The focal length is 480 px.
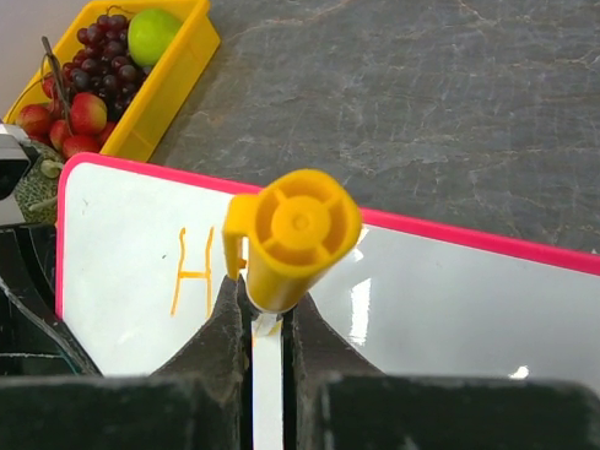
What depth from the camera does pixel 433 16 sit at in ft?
1.567

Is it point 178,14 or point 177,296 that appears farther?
point 178,14

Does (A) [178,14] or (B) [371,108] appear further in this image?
(A) [178,14]

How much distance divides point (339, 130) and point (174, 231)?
265mm

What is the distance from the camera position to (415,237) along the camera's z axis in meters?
0.174

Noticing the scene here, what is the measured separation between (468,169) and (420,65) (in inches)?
5.01

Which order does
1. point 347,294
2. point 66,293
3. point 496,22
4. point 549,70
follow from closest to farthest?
1. point 347,294
2. point 66,293
3. point 549,70
4. point 496,22

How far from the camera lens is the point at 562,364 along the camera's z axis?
0.507ft

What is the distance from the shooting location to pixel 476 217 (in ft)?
1.207

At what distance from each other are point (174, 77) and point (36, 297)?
0.338 metres

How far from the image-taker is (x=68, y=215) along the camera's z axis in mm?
271

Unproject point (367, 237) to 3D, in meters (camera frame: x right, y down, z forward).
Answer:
(0.025, 0.005, 0.183)

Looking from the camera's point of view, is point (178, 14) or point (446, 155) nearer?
point (446, 155)

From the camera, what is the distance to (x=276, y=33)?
1.850ft

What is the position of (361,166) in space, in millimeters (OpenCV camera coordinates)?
(54, -52, 431)

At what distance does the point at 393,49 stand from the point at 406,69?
3.2 cm

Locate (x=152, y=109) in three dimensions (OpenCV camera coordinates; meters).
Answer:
(-0.164, -0.129, 0.528)

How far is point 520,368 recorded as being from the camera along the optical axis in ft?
0.528

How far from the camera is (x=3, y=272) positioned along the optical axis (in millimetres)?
274

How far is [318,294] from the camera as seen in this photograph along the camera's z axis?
0.196 m

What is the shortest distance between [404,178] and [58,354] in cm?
29.0

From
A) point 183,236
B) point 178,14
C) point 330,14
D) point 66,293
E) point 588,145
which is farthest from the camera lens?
point 178,14

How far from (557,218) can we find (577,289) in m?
0.219
